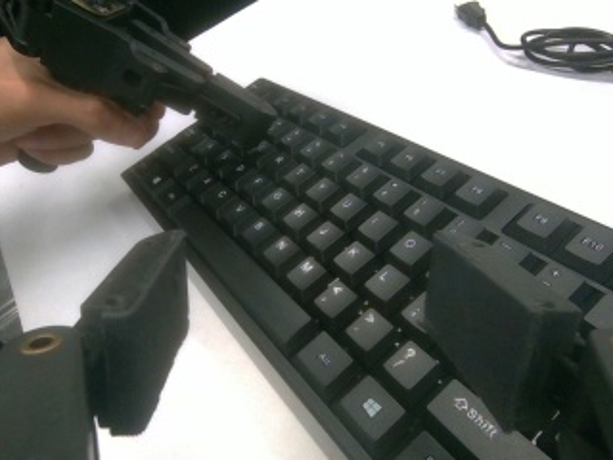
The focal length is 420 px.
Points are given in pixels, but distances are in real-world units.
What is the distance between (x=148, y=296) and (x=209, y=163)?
0.634 ft

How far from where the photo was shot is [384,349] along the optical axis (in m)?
0.153

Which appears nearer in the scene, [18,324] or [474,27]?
[474,27]

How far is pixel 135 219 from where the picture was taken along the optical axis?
0.265m

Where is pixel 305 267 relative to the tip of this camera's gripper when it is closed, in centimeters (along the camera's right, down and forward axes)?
(0.1, 1.0, 7.0)

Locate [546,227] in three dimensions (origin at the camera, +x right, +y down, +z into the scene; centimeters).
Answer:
(9.1, -0.1, 16.7)

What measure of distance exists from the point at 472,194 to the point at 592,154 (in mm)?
80

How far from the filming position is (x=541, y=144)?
0.230 meters

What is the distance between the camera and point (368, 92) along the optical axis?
0.986ft

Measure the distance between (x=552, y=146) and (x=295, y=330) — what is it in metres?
0.168

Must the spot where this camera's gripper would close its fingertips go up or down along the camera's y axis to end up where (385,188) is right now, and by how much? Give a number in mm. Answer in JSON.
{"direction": "up", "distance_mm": 26}

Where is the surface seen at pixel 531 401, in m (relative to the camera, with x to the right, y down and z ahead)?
(0.037, 0.029, 0.073)

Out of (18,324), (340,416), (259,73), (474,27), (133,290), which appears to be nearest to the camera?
(133,290)

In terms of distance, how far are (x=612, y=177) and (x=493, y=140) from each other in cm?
5.7

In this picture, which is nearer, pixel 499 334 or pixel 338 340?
pixel 499 334

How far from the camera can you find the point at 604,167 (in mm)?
211

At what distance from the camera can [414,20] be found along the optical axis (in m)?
0.357

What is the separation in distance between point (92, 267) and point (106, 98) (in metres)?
0.102

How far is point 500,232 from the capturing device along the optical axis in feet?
0.572

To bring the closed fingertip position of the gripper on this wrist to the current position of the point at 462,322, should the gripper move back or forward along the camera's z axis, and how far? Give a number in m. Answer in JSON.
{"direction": "back", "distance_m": 0.026}

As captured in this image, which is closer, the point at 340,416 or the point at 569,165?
the point at 340,416

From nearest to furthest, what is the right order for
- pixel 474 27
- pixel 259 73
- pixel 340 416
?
pixel 340 416 < pixel 474 27 < pixel 259 73

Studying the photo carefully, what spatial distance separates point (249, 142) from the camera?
234 mm

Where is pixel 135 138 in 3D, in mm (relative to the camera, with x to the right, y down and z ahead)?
(-96, -51, 226)

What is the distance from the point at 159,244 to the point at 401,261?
0.111 meters

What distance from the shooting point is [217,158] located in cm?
25.4

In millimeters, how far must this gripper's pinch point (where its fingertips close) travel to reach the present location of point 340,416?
65
